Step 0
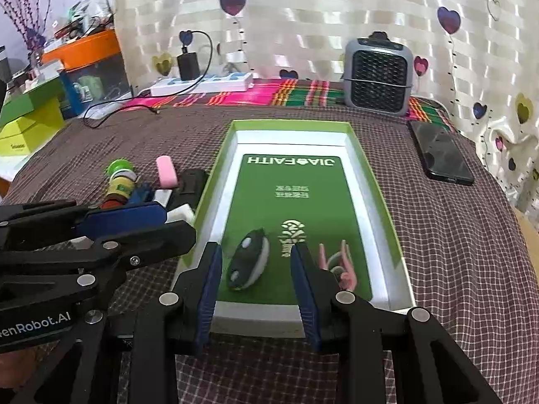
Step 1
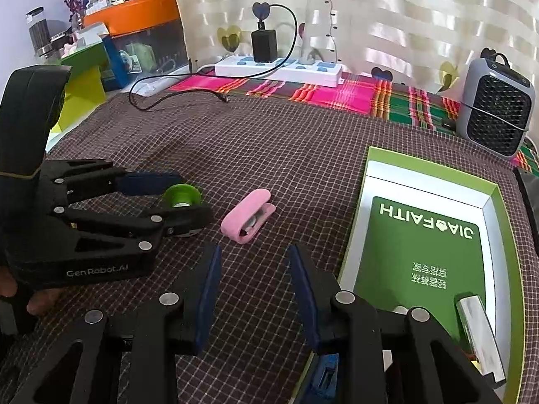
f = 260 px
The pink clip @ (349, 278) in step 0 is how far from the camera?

Roughly 6.0 inches from the viewpoint.

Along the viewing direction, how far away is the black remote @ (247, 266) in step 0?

6.6 inches or so.

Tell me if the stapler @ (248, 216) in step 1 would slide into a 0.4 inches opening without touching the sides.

no

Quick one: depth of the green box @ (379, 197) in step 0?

The camera is 7.5 inches from the green box @ (379, 197) in step 0.

